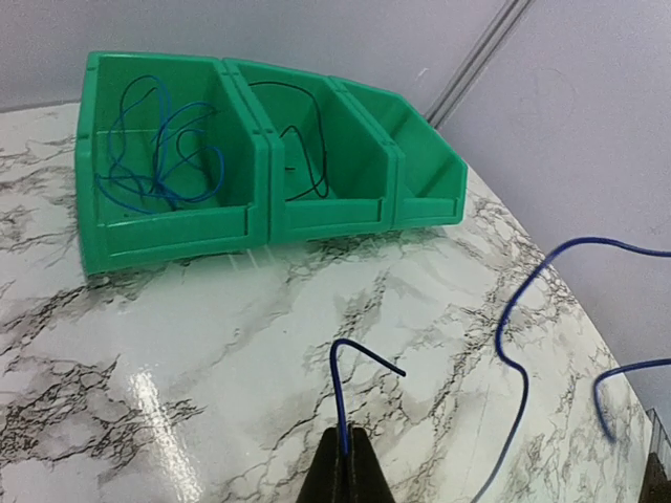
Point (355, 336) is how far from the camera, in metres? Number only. 0.258
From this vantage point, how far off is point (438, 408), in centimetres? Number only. 24.9
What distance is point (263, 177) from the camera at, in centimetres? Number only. 22.1
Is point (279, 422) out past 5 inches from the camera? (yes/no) Yes.
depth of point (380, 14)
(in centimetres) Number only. 41.3
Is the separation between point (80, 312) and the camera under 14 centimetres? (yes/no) No.
